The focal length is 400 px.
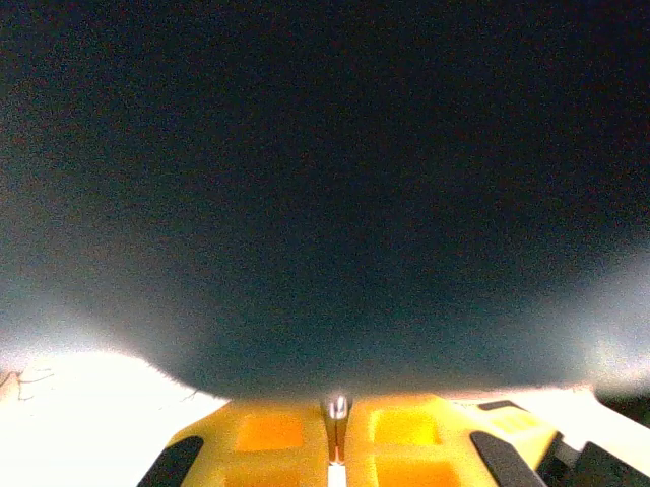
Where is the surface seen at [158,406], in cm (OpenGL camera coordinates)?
(-5.3, -5.1, -12.3)

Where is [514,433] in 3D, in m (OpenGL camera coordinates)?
(0.080, -0.082, -0.169)

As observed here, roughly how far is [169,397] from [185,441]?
0.074 m

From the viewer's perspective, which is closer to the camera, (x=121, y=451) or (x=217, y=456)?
(x=217, y=456)

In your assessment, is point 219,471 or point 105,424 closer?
point 219,471

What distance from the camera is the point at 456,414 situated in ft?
0.225

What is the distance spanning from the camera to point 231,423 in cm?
6.8

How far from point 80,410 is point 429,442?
83 mm

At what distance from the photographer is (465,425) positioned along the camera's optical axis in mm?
65

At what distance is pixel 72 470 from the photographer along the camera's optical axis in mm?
94

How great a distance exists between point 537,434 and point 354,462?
6.34 inches

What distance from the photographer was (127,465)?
110 millimetres

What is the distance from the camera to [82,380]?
0.317ft

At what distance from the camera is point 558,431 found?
7.63 inches

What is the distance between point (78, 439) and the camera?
0.095 metres

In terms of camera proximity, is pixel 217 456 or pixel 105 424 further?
pixel 105 424

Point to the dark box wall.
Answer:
(325, 183)
